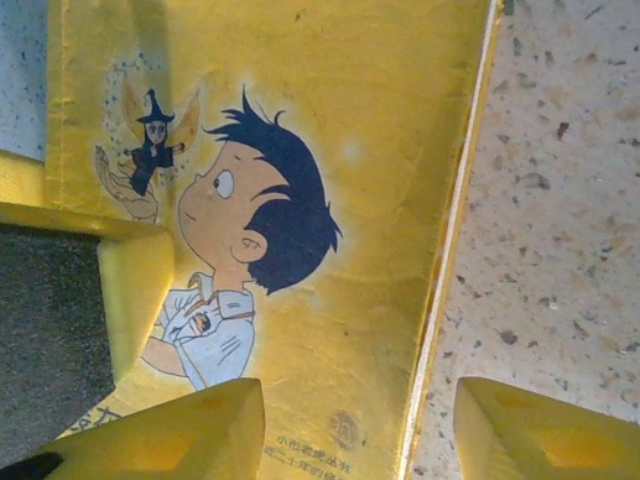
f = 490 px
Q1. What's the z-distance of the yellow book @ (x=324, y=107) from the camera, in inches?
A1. Approx. 4.4 in.

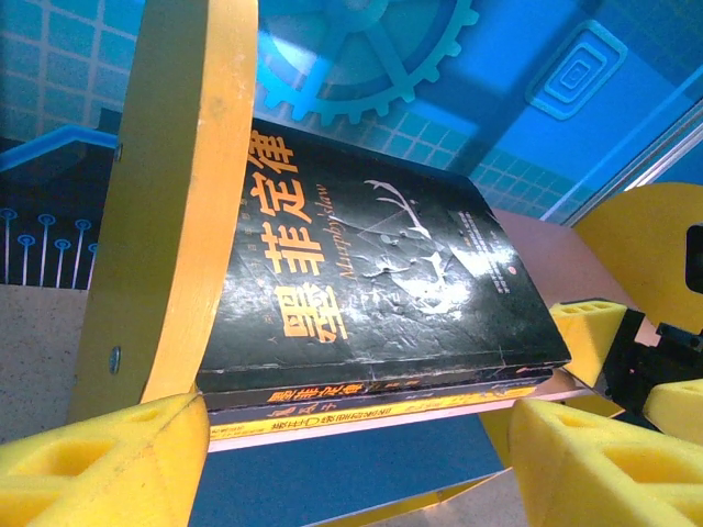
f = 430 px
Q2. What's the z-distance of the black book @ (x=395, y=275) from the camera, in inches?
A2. Approx. 8.0 in.

